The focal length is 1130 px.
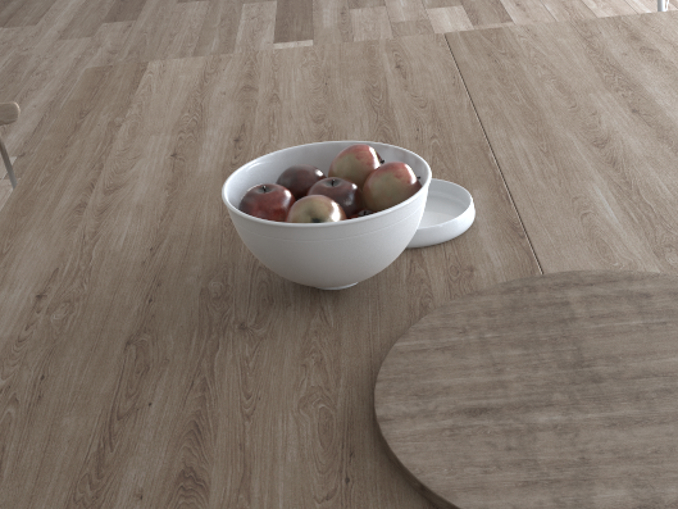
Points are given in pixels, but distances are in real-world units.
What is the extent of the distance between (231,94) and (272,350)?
1.16 metres

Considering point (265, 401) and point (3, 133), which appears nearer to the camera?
point (265, 401)

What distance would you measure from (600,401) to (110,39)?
5.07m

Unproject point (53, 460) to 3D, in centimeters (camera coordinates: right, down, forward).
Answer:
(-35, 25, 140)

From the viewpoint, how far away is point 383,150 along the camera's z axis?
1799 mm

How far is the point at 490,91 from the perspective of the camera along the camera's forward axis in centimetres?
247

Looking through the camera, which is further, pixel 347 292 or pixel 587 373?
pixel 347 292

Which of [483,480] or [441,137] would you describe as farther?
[441,137]

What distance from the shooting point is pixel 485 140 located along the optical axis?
2.21 metres

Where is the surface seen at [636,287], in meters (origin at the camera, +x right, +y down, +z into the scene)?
(0.42, 0.05, 1.61)

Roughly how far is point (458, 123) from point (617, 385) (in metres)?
1.00

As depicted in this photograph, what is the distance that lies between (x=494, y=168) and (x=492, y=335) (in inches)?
24.3

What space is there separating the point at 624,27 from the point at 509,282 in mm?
1371

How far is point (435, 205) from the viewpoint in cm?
196

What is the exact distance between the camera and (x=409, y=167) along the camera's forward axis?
66.2 inches

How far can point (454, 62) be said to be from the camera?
2676 millimetres

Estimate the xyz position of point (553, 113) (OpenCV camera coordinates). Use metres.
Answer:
(0.44, -0.29, 2.31)

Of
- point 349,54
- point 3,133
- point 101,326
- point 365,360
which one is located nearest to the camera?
point 365,360

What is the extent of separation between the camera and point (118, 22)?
6.33 m

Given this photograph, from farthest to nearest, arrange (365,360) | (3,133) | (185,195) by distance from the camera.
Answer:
(3,133) → (185,195) → (365,360)

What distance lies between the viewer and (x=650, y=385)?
140 centimetres

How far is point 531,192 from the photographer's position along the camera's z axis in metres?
1.97

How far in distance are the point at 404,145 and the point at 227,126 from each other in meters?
0.42
